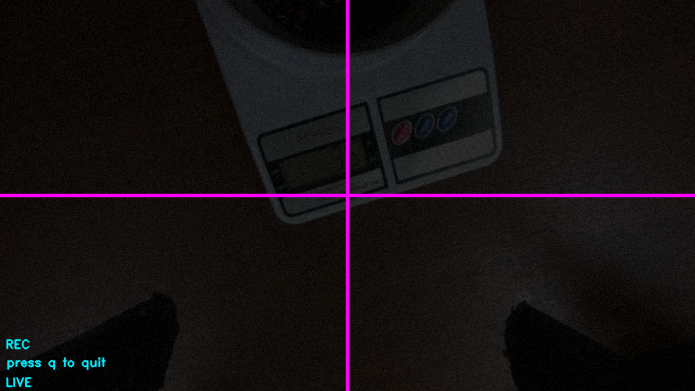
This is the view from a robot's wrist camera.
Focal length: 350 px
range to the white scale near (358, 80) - 20.2 cm
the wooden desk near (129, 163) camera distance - 22.4 cm
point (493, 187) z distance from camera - 25.1 cm
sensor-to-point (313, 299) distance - 26.0 cm
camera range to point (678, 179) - 26.2 cm
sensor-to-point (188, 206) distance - 23.5 cm
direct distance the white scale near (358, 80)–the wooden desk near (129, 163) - 15.4 cm
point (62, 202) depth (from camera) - 22.6 cm
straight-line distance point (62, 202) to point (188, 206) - 7.9 cm
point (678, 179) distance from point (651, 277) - 8.1 cm
